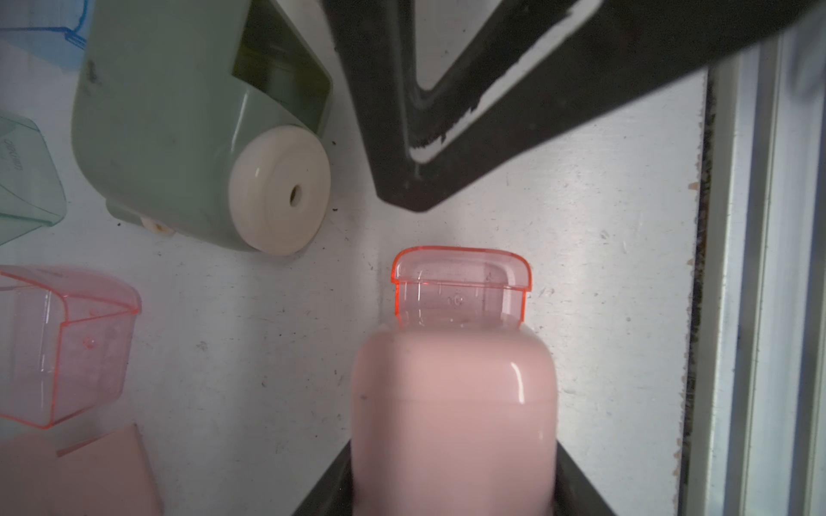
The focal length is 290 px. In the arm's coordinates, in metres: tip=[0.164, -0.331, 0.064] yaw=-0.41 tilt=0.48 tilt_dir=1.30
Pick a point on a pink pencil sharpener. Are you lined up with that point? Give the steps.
Pink pencil sharpener: at (454, 402)
Spot straight below the gripper: (439, 441)
Offset right in the picture ≈ 0.006 m
Offset up in the picture ≈ 0.022 m
Picture right, in the arm's axes = (cos(yaw), sin(yaw)) = (cos(-0.41), sin(-0.41)) = (0.917, -0.399)
Picture up, in the arm's axes = (-sin(yaw), cos(yaw)) = (0.399, 0.917)
Move = offset right * picture right + offset up * picture up = 0.006 * (0.917, -0.399) + 0.022 * (0.399, 0.917) = (0.014, 0.018) m
Target = tip + move = (0.164, -0.331) + (0.014, 0.018) = (0.178, -0.313) m
Length of the move = sqrt(0.014^2 + 0.018^2) = 0.023 m
Lined up (within 0.02 m)? 0.023 >= 0.02, so no
